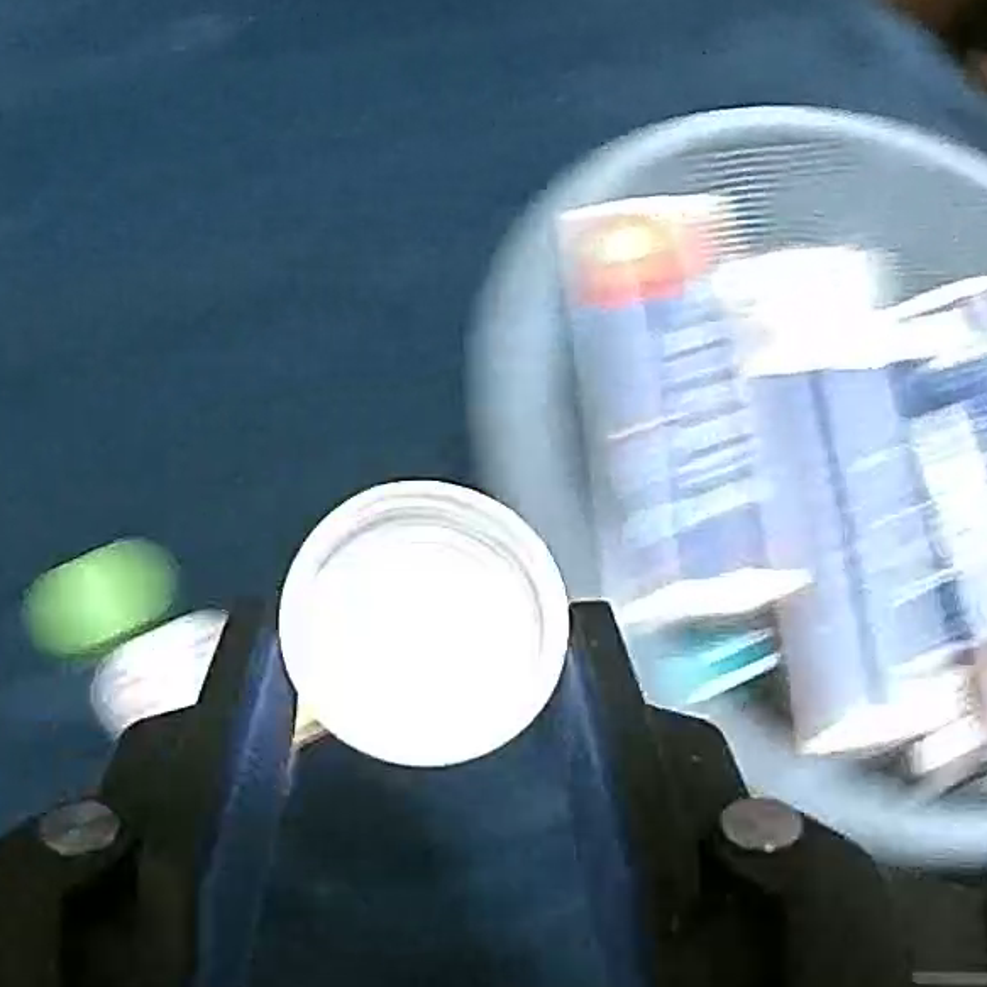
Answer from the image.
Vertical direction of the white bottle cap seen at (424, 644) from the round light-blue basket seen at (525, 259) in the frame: down
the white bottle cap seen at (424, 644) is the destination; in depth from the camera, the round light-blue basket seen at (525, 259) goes closer
